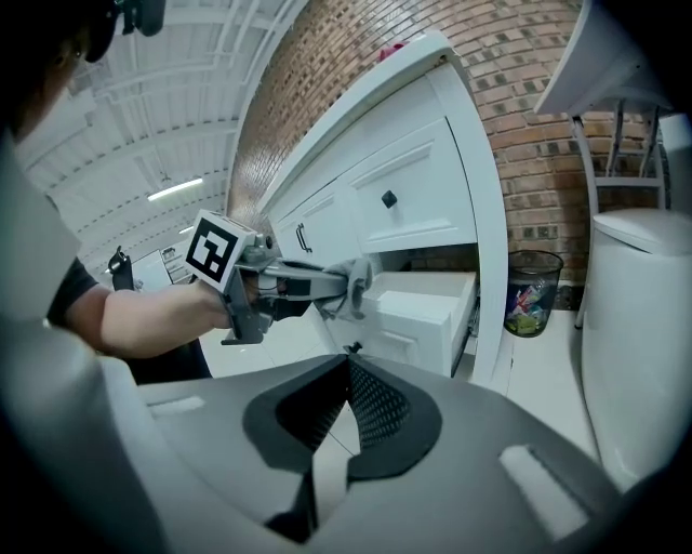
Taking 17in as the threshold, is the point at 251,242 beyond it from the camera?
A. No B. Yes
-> A. No
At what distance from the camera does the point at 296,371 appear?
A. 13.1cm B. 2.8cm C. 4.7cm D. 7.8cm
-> D. 7.8cm
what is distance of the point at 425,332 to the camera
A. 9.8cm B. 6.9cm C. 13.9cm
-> C. 13.9cm
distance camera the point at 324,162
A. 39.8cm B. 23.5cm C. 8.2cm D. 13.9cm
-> A. 39.8cm
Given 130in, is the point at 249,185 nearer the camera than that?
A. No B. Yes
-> B. Yes
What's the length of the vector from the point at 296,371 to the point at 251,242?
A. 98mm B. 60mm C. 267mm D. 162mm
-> D. 162mm
